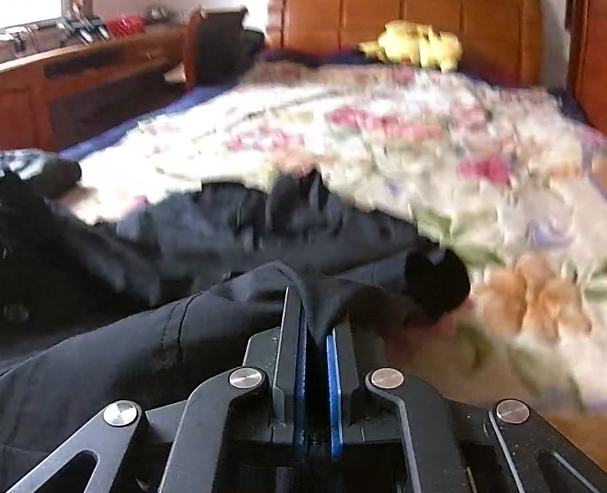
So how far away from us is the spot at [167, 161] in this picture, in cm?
The camera is 90.5 centimeters from the spot at [167, 161].
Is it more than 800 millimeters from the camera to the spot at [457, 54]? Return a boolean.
true
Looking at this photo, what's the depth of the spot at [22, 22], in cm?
146.8 centimeters.
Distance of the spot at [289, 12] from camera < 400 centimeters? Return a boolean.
true
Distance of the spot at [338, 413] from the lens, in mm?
I'd estimate 79 millimeters.
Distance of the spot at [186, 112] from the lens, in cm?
Maybe 126.0 centimeters.
